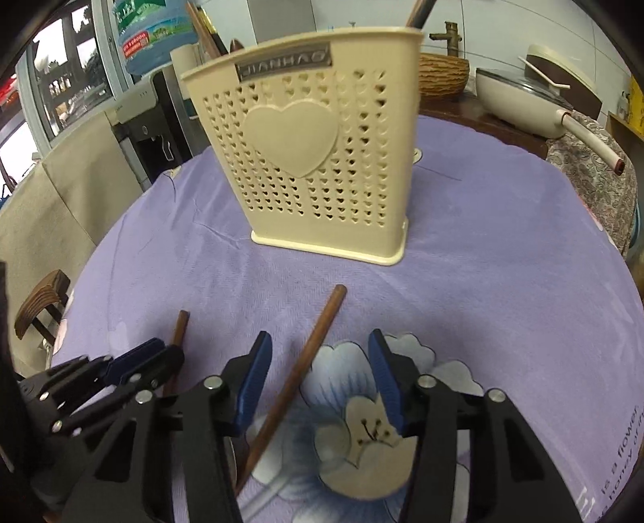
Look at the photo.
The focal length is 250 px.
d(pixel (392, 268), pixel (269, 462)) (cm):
15
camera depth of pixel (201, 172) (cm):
33
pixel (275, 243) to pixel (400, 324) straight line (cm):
12
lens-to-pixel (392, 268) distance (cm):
18
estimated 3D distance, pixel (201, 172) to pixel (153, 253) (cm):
17
